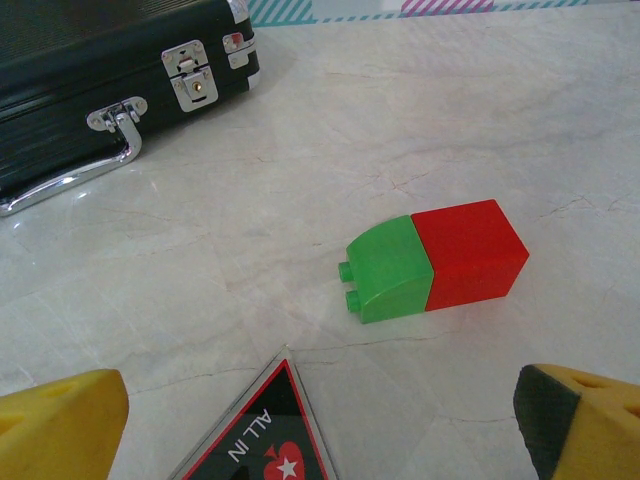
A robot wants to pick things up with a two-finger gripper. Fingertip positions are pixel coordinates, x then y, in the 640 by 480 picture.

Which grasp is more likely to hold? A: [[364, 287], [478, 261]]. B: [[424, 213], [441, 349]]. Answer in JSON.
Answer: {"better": "B", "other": "too_narrow"}

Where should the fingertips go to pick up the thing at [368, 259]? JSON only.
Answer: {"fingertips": [[403, 211], [440, 357]]}

